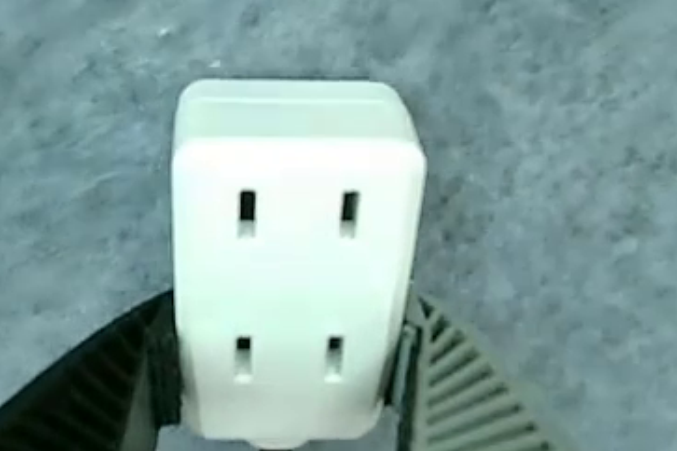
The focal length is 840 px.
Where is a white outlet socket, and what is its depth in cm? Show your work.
Location: (297, 248)
Edges: (174, 264), (411, 264)
Span in pixels = 411 - 174 = 237 px
Real span ≈ 3.1 cm
Depth = focal length * real span / span in pixels = 840 * 3.1 / 237 = 11.0 cm
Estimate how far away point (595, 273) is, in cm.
13.5
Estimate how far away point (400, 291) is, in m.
0.113
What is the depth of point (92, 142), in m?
0.117
